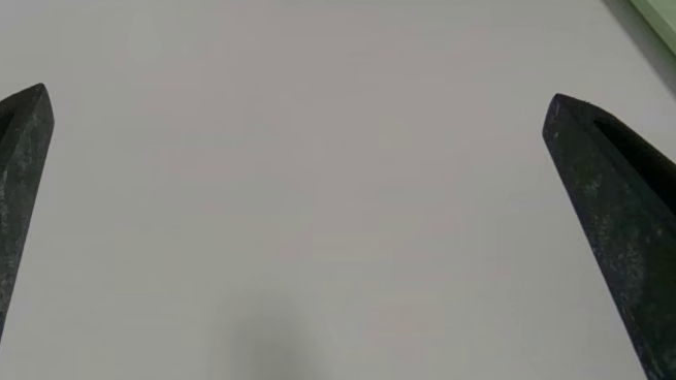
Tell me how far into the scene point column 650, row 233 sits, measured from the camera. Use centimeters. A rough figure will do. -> approximately 10 centimeters
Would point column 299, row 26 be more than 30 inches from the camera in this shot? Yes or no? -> no
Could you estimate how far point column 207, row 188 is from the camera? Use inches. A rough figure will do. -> approximately 10 inches
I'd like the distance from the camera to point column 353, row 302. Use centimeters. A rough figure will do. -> approximately 23 centimeters
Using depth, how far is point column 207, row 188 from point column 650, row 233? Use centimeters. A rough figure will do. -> approximately 18 centimeters
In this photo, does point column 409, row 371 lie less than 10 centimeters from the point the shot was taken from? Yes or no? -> no
